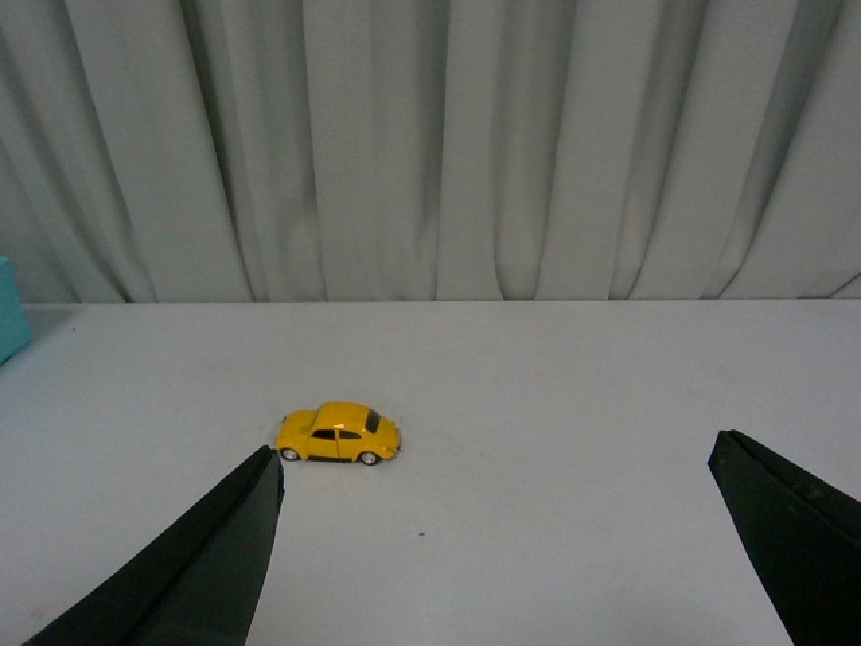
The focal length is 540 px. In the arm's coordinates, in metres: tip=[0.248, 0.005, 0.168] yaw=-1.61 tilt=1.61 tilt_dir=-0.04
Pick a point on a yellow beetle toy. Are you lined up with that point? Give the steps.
Yellow beetle toy: pixel (338, 434)
Where the gripper would land if lowered straight down: below the picture
Gap right in the picture ≈ -0.082 m
Gap up in the picture ≈ 0.251 m
Picture right, in the arm's axes = (cos(yaw), sin(yaw)) = (cos(-1.61), sin(-1.61)) = (-0.039, -0.999)
Picture up, in the arm's axes = (-sin(yaw), cos(yaw)) = (0.999, -0.039)
Move = gap right × picture right + gap up × picture up = -0.082 × (-0.039, -0.999) + 0.251 × (0.999, -0.039) = (0.254, 0.072) m
New position = tip + move = (0.248, 0.005) + (0.254, 0.072) = (0.502, 0.077) m
Distance to move = √(0.254² + 0.072²) = 0.264 m
Lined up (within 0.02 m)? 0.264 ≥ 0.02, so no
